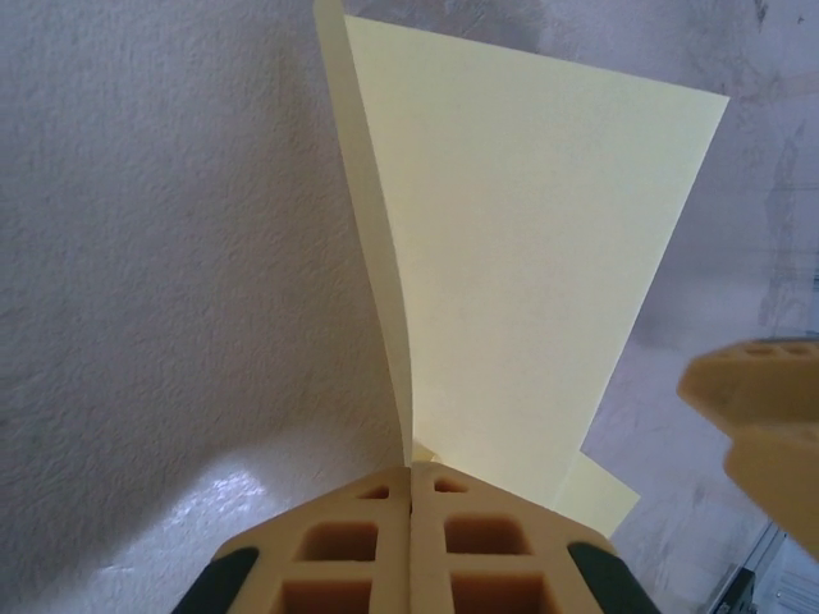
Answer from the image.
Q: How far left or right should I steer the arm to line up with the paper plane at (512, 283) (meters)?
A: 0.033 m right.
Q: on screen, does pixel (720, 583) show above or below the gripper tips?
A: Below.
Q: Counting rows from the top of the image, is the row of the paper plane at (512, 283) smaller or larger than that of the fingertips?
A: Smaller.
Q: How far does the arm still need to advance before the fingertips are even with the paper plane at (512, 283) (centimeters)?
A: 7.7 cm.
